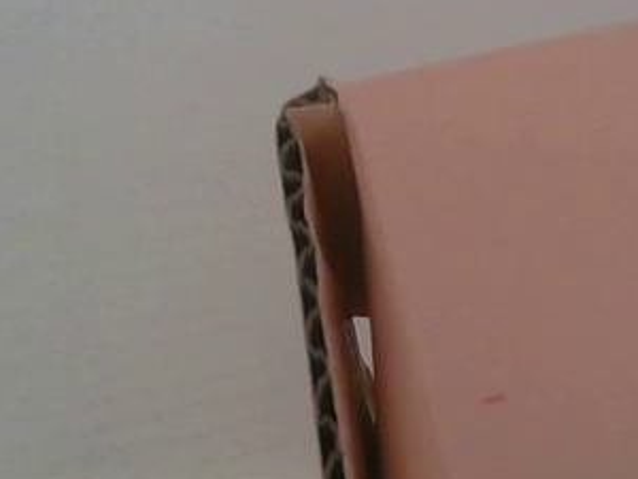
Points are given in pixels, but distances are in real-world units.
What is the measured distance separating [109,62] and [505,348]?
11.8cm

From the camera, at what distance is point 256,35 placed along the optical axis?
157mm

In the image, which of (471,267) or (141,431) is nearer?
(471,267)

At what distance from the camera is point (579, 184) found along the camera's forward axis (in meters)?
0.064

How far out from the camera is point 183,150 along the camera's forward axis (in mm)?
154

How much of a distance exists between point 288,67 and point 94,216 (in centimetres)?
4.5

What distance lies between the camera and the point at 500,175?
0.065 meters

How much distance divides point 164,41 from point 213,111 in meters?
0.016

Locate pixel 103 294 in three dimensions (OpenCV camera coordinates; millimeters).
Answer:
(-38, 10, 151)

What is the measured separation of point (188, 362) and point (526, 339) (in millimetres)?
99

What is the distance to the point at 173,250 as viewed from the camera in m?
0.152

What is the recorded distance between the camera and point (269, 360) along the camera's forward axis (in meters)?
0.149

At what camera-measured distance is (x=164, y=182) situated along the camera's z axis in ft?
0.503

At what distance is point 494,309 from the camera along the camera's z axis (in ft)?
0.196

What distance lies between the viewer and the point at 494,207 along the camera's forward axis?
64 millimetres

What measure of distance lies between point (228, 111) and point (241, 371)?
1.86 inches

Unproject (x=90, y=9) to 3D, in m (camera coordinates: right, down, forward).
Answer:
(-0.042, -0.043, 0.158)

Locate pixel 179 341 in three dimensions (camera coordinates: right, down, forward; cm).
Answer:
(-2.5, 1.8, 14.9)

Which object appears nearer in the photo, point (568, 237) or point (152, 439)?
point (568, 237)

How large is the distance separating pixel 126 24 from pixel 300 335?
0.066 meters

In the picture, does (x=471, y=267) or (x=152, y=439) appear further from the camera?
(x=152, y=439)
